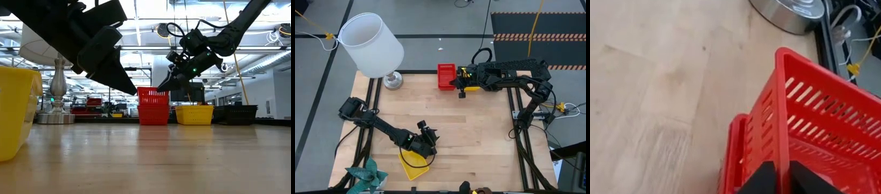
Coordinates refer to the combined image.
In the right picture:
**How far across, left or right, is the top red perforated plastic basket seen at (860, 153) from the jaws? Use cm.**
8.0 cm right or so.

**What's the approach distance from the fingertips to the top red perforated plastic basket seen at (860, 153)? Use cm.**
10.9 cm from the fingertips.

